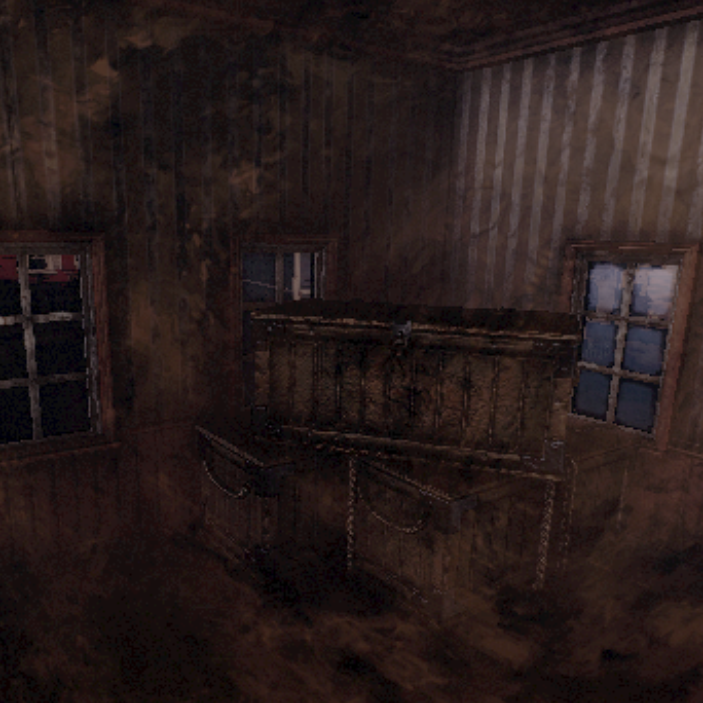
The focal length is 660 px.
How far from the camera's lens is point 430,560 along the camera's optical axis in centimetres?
396

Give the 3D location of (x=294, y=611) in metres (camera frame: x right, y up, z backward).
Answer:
(-0.36, -1.65, -4.03)

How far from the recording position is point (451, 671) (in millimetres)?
3534

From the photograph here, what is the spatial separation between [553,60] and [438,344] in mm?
2970

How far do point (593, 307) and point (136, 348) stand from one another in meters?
53.4

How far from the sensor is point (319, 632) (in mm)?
3826

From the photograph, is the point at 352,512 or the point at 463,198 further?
the point at 463,198

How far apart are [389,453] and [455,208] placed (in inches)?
124

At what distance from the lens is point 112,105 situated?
448 cm

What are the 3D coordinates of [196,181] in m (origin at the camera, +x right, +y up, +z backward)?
(-1.16, 1.24, -4.93)

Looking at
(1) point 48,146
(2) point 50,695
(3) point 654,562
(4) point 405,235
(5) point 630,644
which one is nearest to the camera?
(2) point 50,695

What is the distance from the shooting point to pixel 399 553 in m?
4.19

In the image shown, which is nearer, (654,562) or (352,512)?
(352,512)

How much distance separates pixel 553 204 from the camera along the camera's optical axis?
18.6 feet

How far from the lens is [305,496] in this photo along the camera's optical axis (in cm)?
445

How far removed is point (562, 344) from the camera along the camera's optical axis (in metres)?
3.82

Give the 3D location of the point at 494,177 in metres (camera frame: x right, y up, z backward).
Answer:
(1.27, 1.54, -6.13)

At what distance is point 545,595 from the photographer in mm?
4369

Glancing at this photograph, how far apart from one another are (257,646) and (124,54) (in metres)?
3.90

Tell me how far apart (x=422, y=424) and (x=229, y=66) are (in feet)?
9.81

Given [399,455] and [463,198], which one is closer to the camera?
[399,455]

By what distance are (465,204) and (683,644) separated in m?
4.11

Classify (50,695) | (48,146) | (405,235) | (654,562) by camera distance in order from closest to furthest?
(50,695)
(48,146)
(654,562)
(405,235)
